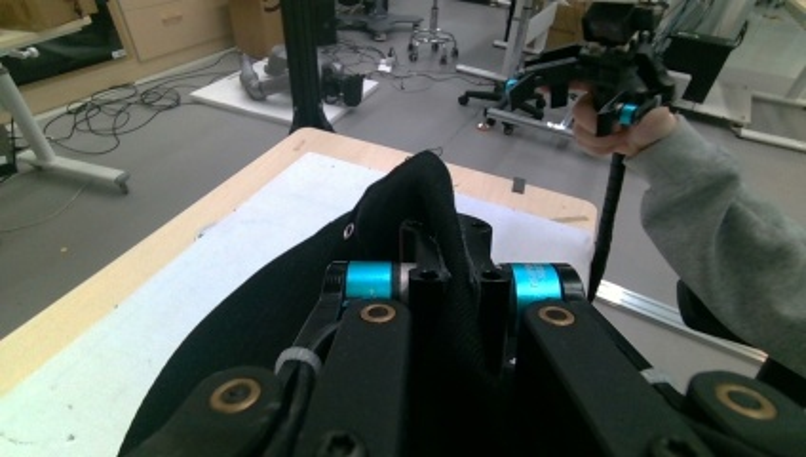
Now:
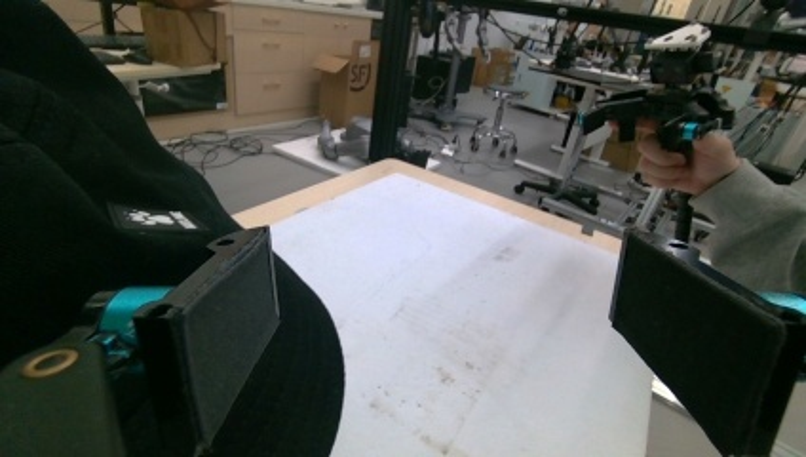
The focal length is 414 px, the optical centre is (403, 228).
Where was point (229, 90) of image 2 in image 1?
[121, 33]
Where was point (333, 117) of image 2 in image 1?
[253, 45]
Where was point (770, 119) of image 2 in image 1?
out of view
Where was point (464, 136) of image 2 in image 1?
[401, 44]
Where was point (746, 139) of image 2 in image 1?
[687, 11]
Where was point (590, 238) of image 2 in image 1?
[520, 199]
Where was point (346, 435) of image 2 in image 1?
out of view
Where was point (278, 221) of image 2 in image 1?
[174, 259]
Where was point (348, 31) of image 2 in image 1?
out of view
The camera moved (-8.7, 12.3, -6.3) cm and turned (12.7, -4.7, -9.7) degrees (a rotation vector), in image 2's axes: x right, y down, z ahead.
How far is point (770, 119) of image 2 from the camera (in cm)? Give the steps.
Same point in image 1: out of view, so can't triangulate
Estimated depth: about 244.4 cm
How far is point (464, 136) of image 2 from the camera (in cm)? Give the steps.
Same point in image 1: (401, 44)
Lens distortion: small
Corrected for the turn = (401, 44) rotated by (-12.7, 4.7, 9.7) degrees = (456, 149)
Shift in y = 149 - 136 = 13 px
Pixels from centre = 149 - 228 = -79 px
Depth = (focal length * move down - pixels from centre * move ahead) / shift = (414 * 12.3 - (-79) * (-6.3)) / 13 = (5092.2 - 497.7) / 13 = 4594.5 / 13 = 353.4 cm
